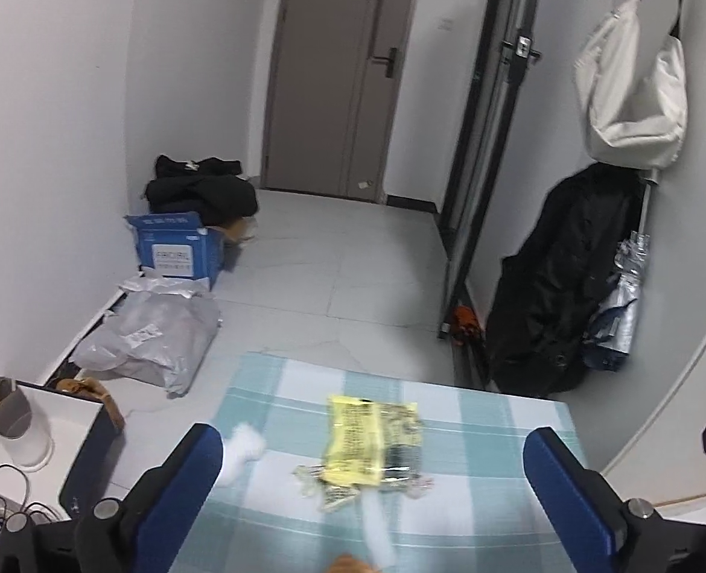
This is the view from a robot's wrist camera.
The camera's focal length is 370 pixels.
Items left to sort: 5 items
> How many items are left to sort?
5 items
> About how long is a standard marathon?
A standard marathon is about 42.2 kilometres long.
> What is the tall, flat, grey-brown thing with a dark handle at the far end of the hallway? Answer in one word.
Door
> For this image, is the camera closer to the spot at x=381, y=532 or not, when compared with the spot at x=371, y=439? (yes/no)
yes
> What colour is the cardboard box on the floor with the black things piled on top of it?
Blue with a white label
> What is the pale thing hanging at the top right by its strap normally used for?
It is a bag, normally used for carrying personal belongings.
